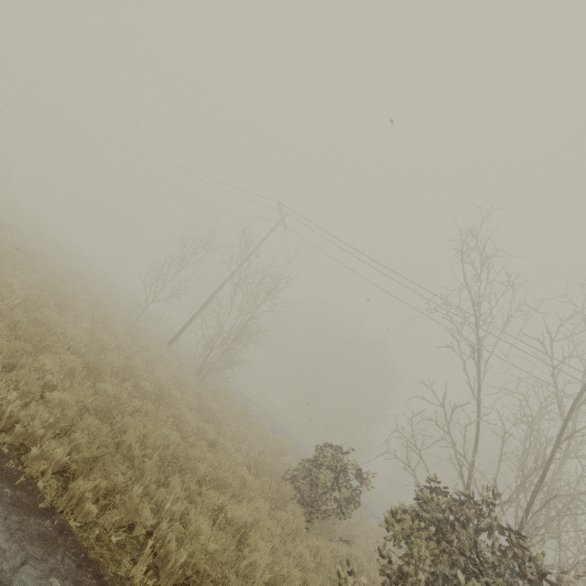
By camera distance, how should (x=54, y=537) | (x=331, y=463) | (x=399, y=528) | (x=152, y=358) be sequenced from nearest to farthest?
(x=54, y=537), (x=399, y=528), (x=331, y=463), (x=152, y=358)

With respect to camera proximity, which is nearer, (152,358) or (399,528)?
(399,528)

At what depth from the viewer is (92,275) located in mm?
22609

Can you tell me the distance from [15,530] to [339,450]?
27.1 ft

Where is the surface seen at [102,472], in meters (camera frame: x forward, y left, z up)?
(4.21, 2.75, -2.59)

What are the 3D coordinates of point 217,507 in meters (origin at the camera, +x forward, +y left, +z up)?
(5.56, 1.43, -4.07)

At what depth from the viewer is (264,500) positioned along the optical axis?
725cm

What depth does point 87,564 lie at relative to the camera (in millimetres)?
3369

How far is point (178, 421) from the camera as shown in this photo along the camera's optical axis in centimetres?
864

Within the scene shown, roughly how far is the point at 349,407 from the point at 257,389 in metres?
13.2

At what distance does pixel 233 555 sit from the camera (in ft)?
15.2

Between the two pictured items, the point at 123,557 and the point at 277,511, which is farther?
the point at 277,511

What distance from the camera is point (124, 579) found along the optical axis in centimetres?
351

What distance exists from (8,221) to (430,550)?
25.0m

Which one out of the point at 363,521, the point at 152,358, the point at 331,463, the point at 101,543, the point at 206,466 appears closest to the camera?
the point at 101,543

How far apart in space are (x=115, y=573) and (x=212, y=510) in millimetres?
2116

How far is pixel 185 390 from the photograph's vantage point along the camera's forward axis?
1177cm

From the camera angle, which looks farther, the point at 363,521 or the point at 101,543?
the point at 363,521

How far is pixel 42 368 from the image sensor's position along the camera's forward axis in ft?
18.9

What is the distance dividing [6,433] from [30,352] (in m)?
2.63
